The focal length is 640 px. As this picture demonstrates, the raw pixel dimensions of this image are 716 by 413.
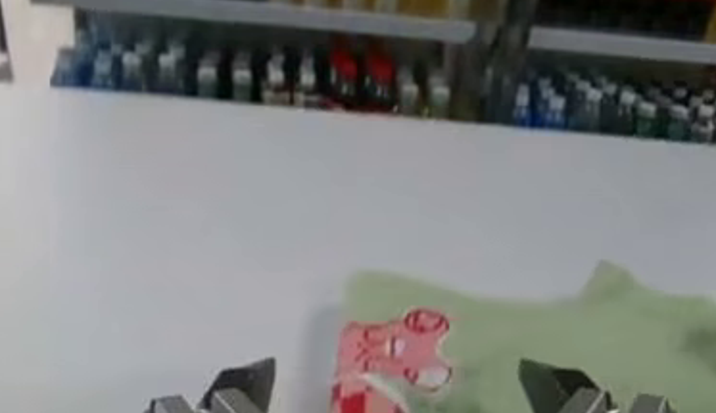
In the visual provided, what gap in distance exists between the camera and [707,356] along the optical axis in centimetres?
30.6

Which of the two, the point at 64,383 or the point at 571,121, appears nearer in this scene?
the point at 64,383

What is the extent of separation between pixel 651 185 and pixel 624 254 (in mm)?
127

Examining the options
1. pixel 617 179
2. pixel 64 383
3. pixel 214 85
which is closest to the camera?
pixel 64 383

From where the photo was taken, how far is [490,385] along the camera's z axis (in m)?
0.276

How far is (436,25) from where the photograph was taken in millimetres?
1301

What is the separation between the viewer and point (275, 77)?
1350 millimetres

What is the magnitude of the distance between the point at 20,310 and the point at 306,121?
28.8cm

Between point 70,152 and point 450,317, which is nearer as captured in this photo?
point 450,317

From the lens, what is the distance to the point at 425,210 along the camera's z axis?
0.414 metres

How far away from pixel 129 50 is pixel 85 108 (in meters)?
0.974

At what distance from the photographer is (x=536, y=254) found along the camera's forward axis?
38.1 cm

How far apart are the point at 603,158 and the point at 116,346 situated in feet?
1.365

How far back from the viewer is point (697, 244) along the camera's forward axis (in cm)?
41.7

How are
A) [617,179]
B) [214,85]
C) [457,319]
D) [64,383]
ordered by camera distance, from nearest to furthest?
[64,383] → [457,319] → [617,179] → [214,85]

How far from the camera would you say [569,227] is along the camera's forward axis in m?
0.419

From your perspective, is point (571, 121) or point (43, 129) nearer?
point (43, 129)

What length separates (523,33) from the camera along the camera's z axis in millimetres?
1225

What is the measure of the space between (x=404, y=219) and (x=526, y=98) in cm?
110.1

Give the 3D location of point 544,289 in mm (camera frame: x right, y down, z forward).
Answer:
(103, 46, 350)

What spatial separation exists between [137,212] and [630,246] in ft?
1.010

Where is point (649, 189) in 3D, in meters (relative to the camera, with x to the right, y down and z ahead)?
(0.225, -0.013, 0.486)

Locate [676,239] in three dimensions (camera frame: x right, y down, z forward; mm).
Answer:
(212, 22, 419)
